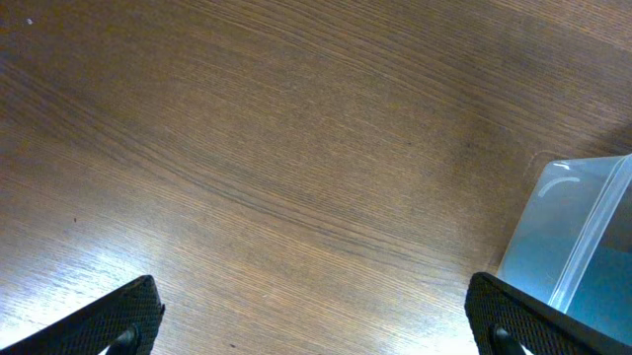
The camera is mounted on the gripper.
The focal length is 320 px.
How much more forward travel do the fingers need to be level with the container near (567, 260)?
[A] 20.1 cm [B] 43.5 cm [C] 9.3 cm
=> [C] 9.3 cm
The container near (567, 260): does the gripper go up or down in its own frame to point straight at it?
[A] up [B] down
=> [B] down
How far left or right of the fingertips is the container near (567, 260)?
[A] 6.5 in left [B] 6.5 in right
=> [B] 6.5 in right
